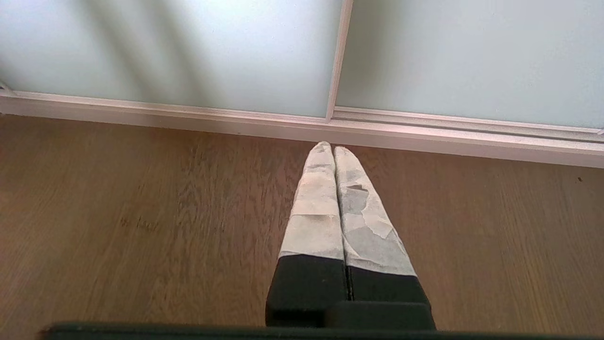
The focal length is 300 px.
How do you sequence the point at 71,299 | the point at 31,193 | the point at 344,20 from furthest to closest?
the point at 31,193 → the point at 71,299 → the point at 344,20

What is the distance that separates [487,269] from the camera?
0.69 m

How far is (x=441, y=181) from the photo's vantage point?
775 millimetres

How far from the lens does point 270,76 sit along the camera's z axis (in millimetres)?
629

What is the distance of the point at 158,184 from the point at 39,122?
0.40m

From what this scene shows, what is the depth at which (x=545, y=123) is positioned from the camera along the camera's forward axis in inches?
28.73

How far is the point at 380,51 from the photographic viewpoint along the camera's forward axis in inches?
22.53

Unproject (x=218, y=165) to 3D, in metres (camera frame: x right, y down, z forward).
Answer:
(-0.215, -0.012, 0.774)

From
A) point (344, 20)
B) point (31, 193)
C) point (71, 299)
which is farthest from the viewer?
point (31, 193)

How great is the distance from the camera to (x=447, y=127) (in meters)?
0.75

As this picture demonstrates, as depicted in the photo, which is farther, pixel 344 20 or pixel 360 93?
pixel 360 93

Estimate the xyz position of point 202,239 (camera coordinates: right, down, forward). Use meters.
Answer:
(-0.231, 0.156, 0.693)

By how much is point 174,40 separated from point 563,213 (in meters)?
0.98

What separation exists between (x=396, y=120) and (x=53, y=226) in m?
0.85

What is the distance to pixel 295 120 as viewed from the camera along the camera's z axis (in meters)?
0.75

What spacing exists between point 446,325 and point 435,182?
330mm

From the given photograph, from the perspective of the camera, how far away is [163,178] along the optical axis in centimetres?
75.3

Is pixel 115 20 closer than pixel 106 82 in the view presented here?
Yes

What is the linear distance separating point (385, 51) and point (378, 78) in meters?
0.07

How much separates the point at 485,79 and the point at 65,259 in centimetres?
97.7

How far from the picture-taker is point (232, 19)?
51.6cm

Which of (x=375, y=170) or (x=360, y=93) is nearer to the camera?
(x=360, y=93)

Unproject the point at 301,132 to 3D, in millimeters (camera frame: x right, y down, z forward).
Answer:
(-5, -98, 786)
